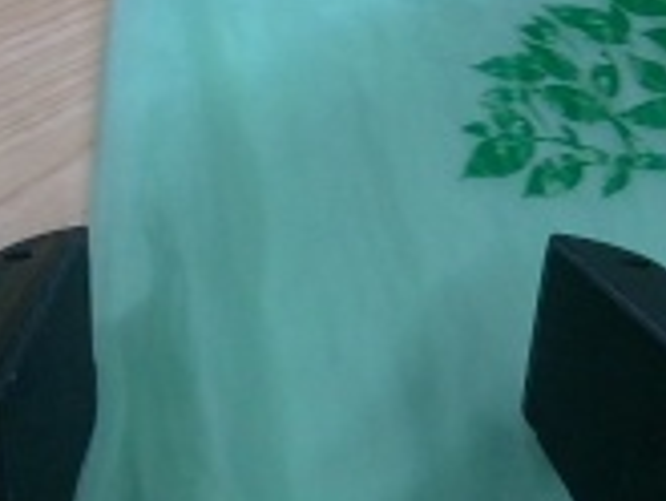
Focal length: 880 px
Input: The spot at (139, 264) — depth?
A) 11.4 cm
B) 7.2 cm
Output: A
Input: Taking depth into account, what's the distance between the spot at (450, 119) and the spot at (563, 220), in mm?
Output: 22 mm
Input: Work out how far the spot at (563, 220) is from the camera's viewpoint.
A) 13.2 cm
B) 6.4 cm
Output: A
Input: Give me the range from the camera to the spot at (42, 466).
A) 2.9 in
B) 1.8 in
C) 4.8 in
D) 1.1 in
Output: A
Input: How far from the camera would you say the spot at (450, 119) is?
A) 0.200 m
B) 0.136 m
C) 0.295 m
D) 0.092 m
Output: B
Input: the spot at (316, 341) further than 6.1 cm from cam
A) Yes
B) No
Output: A
